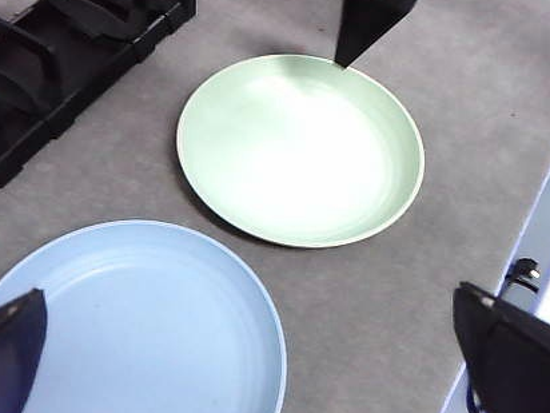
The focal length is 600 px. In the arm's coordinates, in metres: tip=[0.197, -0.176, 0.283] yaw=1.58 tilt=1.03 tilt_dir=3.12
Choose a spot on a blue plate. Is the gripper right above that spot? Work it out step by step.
Blue plate: pixel (154, 404)
Going straight down, the gripper lands: below the image
Offset right in the image ≈ -0.050 m
Offset up in the image ≈ 0.067 m
Image right, in the arm's axes = (cos(yaw), sin(yaw)) = (cos(1.58), sin(1.58)) = (-0.009, 1.000)
Image up, in the arm's axes = (-sin(yaw), cos(yaw)) = (-1.000, -0.009)
Move = offset right · image right + offset up · image up = -0.050 · (-0.009, 1.000) + 0.067 · (-1.000, -0.009) = (-0.067, -0.051) m
Goal = tip + move = (0.197, -0.176) + (-0.067, -0.051) = (0.130, -0.227) m
Length of the move = √((-0.067)² + (-0.051)²) = 0.084 m
Lined up (within 0.02 m)? 0.084 ≥ 0.02, so no
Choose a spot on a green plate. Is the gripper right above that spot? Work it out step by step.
Green plate: pixel (297, 146)
Going straight down, the gripper lands: below the image
Offset right in the image ≈ 0.051 m
Offset up in the image ≈ 0.282 m
Image right, in the arm's axes = (cos(yaw), sin(yaw)) = (cos(1.58), sin(1.58)) = (-0.009, 1.000)
Image up, in the arm's axes = (-sin(yaw), cos(yaw)) = (-1.000, -0.009)
Move = offset right · image right + offset up · image up = 0.051 · (-0.009, 1.000) + 0.282 · (-1.000, -0.009) = (-0.282, 0.048) m
Goal = tip + move = (0.197, -0.176) + (-0.282, 0.048) = (-0.085, -0.128) m
Length of the move = √((-0.282)² + 0.048²) = 0.286 m
Lined up (within 0.02 m)? 0.286 ≥ 0.02, so no
